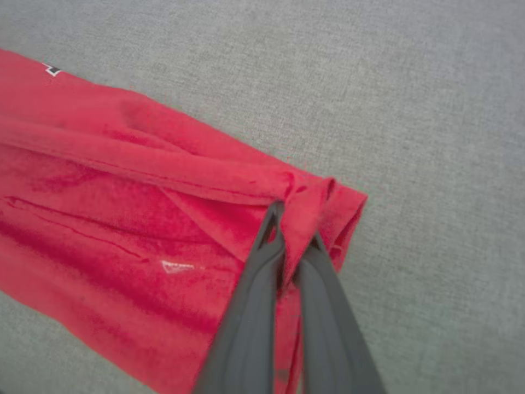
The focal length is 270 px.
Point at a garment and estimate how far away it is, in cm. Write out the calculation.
Location: (103, 197)
Opposite edges: (62, 323), (159, 104)
Size in the image = √((159 − 62)² + (323 − 104)²) = 240 px
True size ≈ 14.2 cm
Depth = focal length × true size ÷ size in the image = 270 × 14.2 ÷ 240 = 16.0 cm
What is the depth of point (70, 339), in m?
0.153
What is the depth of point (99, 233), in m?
0.157
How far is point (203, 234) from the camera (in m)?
0.150
